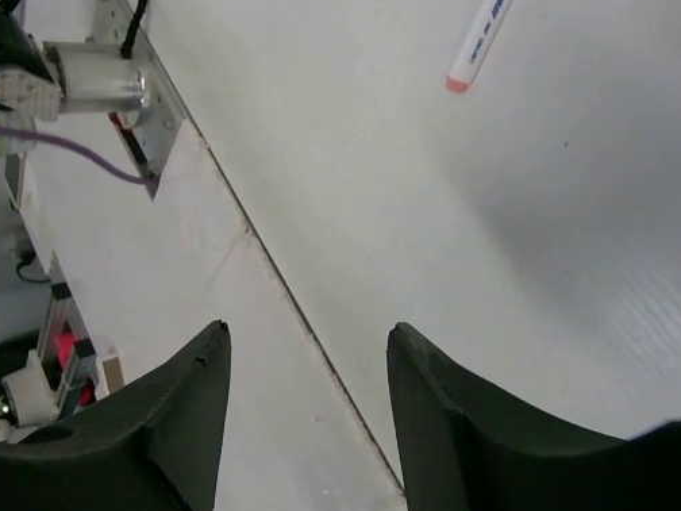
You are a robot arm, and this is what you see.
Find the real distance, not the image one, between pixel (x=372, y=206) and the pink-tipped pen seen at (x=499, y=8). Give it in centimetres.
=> 13.4 centimetres
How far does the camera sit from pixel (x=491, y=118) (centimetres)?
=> 27.0 centimetres
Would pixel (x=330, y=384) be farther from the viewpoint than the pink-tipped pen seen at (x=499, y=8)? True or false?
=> true
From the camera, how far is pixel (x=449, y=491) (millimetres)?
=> 84 millimetres
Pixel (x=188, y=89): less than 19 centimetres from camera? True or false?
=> false
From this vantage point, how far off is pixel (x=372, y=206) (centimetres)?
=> 34.1 centimetres
